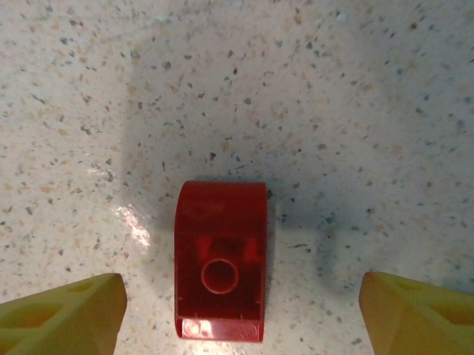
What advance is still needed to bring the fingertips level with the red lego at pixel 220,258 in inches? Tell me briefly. 0.3 inches from the fingertips.
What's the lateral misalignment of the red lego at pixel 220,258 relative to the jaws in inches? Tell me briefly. Best guess: 0.3 inches left.
